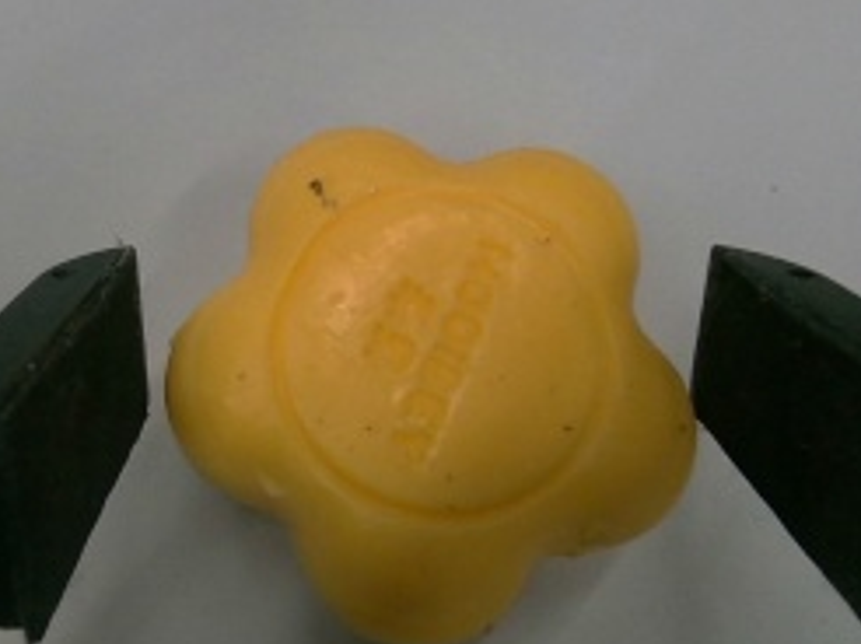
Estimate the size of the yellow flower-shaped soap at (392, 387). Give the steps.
Real span ≈ 6.0 cm
Edges: (228, 491), (631, 237)
Span in pixels = √((631 - 228)² + (491 - 237)²) = 476 px
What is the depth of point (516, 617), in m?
0.11
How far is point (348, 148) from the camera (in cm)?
10.0
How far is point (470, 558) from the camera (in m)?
0.08
